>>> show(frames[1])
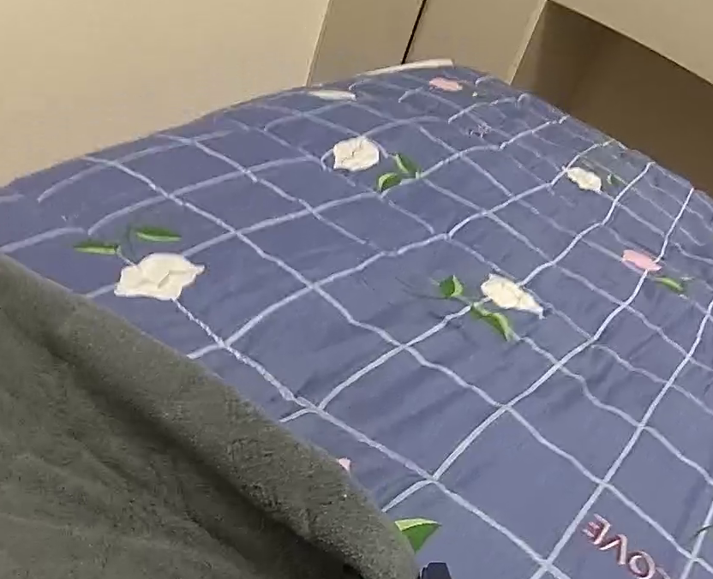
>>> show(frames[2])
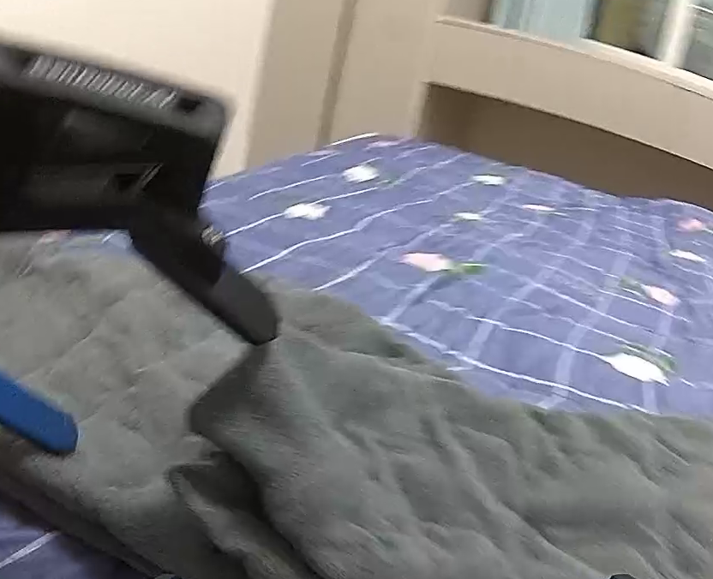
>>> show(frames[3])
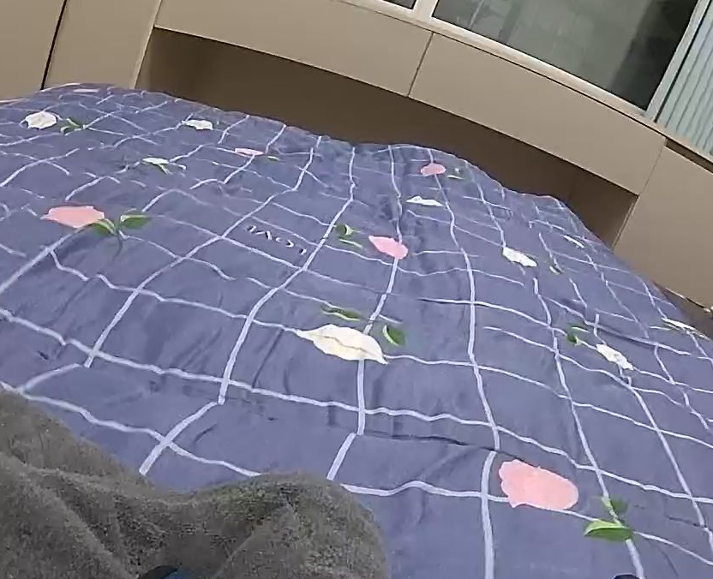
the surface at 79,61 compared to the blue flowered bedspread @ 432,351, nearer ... the blue flowered bedspread @ 432,351
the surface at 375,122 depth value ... 67.3 in
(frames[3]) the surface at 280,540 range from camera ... 5.4 in
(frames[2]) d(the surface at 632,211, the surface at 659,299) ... 19.8 in
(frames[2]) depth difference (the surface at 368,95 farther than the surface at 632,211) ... 28.7 in
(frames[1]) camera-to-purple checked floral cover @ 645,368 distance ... 16.2 in
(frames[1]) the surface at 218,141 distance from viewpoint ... 20.0 in
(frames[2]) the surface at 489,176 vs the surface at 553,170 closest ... the surface at 489,176
